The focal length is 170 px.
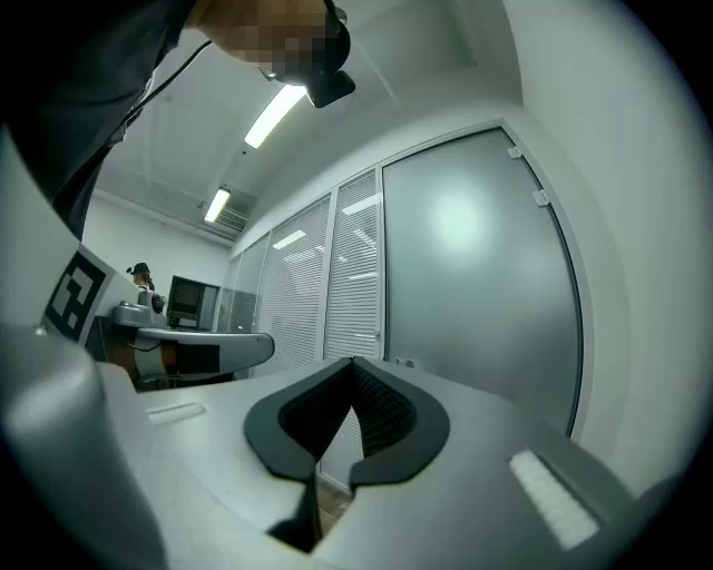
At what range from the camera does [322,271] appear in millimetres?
1140

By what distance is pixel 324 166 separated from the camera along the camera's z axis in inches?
60.20

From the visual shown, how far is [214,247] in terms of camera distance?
10.067 ft

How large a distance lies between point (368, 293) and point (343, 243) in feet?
1.309

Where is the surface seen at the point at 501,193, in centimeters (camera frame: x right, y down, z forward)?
(64.3, -39.0, 56.3)

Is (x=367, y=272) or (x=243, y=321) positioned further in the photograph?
(x=243, y=321)

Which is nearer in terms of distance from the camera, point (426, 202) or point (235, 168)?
point (426, 202)

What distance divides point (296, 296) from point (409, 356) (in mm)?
930

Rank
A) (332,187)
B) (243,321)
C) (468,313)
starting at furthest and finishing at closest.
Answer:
(243,321), (332,187), (468,313)

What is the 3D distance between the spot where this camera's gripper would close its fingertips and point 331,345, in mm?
925

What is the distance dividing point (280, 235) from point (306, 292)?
3.020ft

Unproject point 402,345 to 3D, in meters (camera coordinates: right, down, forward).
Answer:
(0.207, 0.299, 0.729)

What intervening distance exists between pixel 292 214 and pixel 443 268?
1587 mm

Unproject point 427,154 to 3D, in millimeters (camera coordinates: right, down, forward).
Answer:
(425, -773, 843)

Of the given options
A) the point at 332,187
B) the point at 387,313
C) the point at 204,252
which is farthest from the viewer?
the point at 204,252

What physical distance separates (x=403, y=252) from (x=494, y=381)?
0.687 m

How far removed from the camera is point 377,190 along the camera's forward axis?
1007 mm

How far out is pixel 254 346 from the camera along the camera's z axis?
0.108 metres

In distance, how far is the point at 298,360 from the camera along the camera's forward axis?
109.8 centimetres

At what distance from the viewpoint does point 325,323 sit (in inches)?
40.14

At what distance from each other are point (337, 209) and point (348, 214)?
0.147 metres

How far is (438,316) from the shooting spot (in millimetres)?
661

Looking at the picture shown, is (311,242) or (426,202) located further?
(311,242)

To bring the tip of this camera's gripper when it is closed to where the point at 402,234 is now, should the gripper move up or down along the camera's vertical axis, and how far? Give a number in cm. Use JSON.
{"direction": "up", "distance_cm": 29.6}

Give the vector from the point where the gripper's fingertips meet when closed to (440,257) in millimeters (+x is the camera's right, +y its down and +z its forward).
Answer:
(379, -156, 599)

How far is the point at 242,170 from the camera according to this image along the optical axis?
7.516 ft

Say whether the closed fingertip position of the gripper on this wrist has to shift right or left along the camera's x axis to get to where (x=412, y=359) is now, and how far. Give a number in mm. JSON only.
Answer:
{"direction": "right", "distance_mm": 251}
